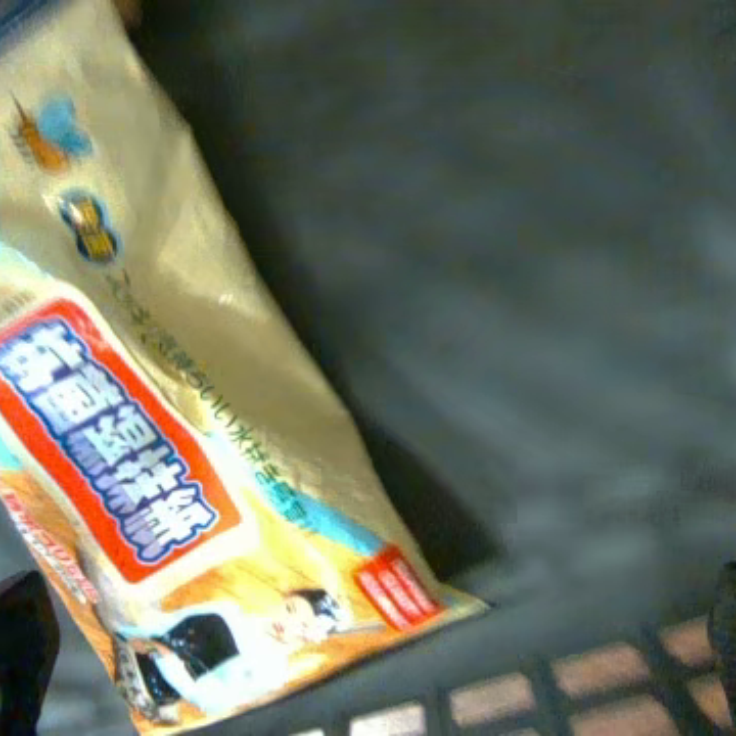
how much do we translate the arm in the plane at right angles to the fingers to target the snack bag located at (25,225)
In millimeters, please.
94 mm left / 30 mm up
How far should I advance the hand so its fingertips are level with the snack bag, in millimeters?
around 100 mm
